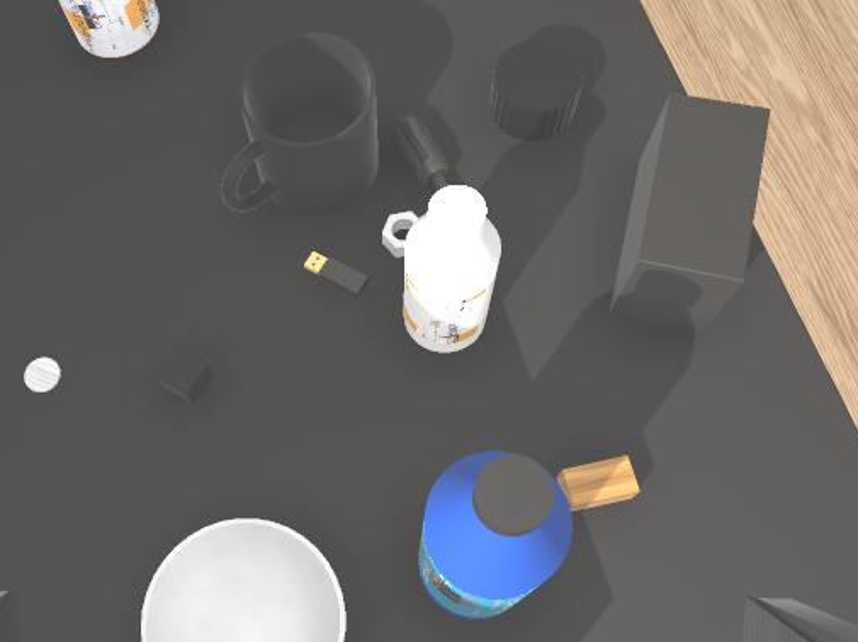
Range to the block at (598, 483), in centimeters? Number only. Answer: 49.6
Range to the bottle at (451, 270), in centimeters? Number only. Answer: 45.9
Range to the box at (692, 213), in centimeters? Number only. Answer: 48.9
